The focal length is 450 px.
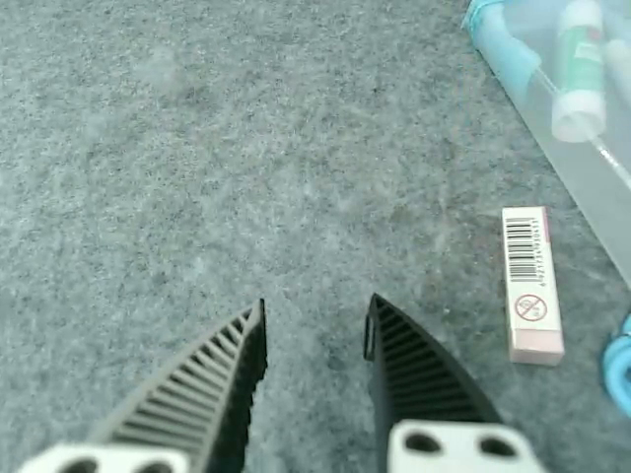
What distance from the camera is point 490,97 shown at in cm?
20.0

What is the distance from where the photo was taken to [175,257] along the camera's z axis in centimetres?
18.0

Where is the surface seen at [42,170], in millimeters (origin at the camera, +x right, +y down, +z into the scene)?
(-120, -30, 203)

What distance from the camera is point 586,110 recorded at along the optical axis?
0.560ft

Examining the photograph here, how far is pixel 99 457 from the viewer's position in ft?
0.22

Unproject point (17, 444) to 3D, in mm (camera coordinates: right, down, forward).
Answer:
(-103, 74, 158)

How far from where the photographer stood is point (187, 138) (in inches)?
8.05

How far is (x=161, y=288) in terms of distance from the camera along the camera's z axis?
0.576 ft

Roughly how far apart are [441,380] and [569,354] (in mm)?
82

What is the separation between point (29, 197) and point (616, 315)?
23.8cm

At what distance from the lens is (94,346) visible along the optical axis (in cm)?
16.8

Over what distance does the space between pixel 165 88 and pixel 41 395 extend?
0.14 metres

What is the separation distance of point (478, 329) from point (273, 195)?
9.5 cm

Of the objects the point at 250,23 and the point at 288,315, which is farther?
the point at 250,23

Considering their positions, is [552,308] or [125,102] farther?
[125,102]

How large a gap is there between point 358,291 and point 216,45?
150mm

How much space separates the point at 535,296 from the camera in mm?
151

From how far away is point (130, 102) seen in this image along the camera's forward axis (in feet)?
0.71

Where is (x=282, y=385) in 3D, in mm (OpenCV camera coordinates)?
(-9, 53, 158)

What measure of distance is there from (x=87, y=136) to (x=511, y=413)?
0.687 ft
